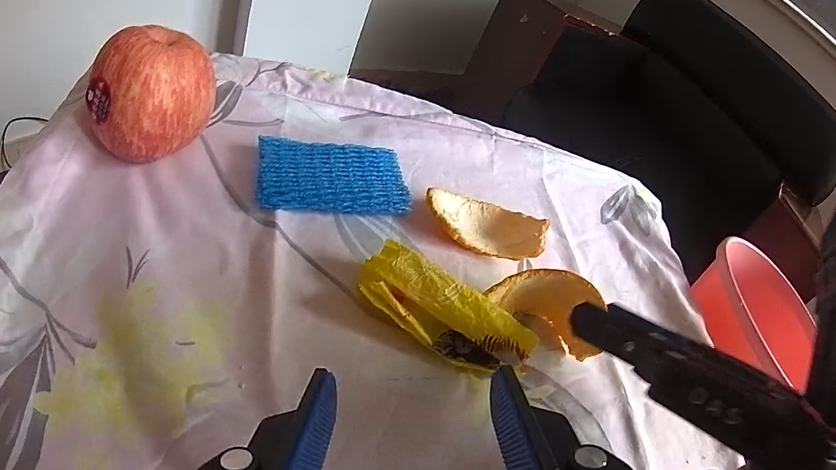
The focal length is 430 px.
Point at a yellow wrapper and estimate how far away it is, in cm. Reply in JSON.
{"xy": [440, 312], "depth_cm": 20.1}
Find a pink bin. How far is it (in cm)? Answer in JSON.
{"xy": [754, 337], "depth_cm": 26.3}
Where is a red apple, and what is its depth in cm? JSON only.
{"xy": [150, 88], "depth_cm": 17.4}
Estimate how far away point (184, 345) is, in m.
0.159
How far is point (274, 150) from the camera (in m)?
0.238
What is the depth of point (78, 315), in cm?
14.7
